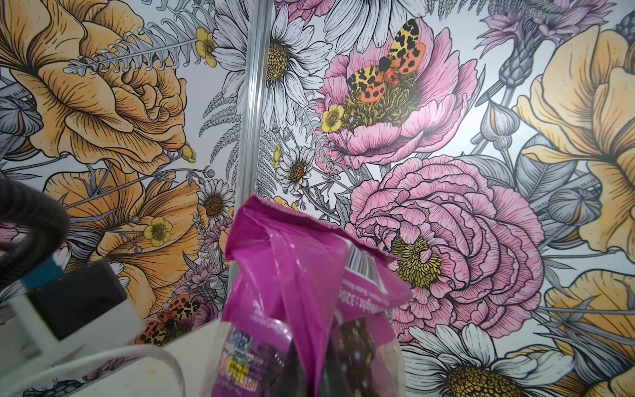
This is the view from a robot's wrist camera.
(1) Report the depth value at point [93, 190].
Solution: 40.8 centimetres
(2) What's the z-distance of point [424, 299] from the camera?
Solution: 42.8 centimetres
(3) Of point [63, 128] and point [353, 37], which sits deeper in the scene?
Solution: point [353, 37]
(4) How much more distant than point [122, 200] is point [173, 235]?
Solution: 9.7 centimetres
(5) Compute the depth of point [126, 41] in camera coordinates.
Solution: 40.4 centimetres
